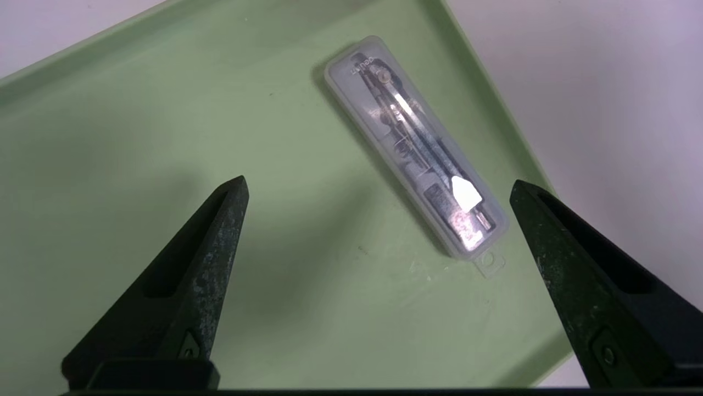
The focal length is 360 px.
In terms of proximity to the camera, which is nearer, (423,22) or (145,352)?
(145,352)

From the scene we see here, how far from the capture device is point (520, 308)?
204mm

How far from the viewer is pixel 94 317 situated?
0.17 meters

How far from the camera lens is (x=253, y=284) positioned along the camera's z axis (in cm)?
17.9

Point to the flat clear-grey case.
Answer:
[412,143]

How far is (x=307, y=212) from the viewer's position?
18.5 cm

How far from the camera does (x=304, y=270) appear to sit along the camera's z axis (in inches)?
7.23

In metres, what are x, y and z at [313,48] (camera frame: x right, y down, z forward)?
(-0.020, -0.081, 0.189)

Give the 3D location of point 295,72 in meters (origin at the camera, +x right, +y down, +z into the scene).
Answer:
(-0.029, -0.068, 0.187)

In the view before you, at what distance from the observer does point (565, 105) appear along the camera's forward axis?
0.712ft

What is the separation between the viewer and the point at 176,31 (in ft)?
0.58

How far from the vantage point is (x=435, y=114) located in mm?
199

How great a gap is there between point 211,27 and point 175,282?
150 millimetres

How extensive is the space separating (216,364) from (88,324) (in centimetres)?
6.2

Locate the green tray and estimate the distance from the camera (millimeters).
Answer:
(165, 110), 174 millimeters

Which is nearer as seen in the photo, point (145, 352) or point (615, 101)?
point (145, 352)

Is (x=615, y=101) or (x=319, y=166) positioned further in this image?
(x=615, y=101)

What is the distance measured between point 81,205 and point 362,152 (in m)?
0.14
